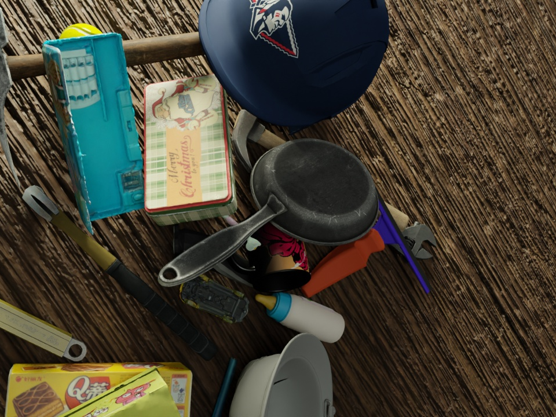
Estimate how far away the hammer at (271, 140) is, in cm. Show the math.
Opposite edges: (234, 122), (401, 230)
Real size across the line of sight ≈ 31.5 cm
Size in the image = √((401 − 234)² + (230 − 122)²) = 199 px
Focal length ≈ 530 px
Distance = focal length × real size ÷ size in the image = 530 × 31.5 ÷ 199 = 83.9 cm
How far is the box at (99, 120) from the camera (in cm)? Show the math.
Opposite edges: (57, 39), (91, 234)
Real size across the line of sight ≈ 23.6 cm
Size in the image = √((91 − 57)² + (234 − 39)²) = 198 px
Distance = focal length × real size ÷ size in the image = 530 × 23.6 ÷ 198 = 63.2 cm
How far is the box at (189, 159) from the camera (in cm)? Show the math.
Opposite edges: (178, 79), (193, 220)
Real size across the line of sight ≈ 18.9 cm
Size in the image = √((193 − 178)² + (220 − 79)²) = 142 px
Distance = focal length × real size ÷ size in the image = 530 × 18.9 ÷ 142 = 70.5 cm
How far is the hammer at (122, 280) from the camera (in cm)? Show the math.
Opposite edges: (25, 189), (213, 357)
Real size across the line of sight ≈ 33.1 cm
Size in the image = √((213 − 25)² + (357 − 189)²) = 252 px
Distance = focal length × real size ÷ size in the image = 530 × 33.1 ÷ 252 = 69.6 cm
